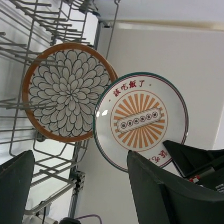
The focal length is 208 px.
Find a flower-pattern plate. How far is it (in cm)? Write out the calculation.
Pixel: (67, 91)
Edges: (45, 137), (84, 44)
Apparent span = sqrt((84 - 45)^2 + (137 - 44)^2) = 101 px
Physical span ≈ 21.0 cm
Depth = focal length * physical span / apparent span = 208 * 21.0 / 101 = 43.2 cm
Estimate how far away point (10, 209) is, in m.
0.099
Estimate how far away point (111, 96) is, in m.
0.394
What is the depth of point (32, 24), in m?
0.449
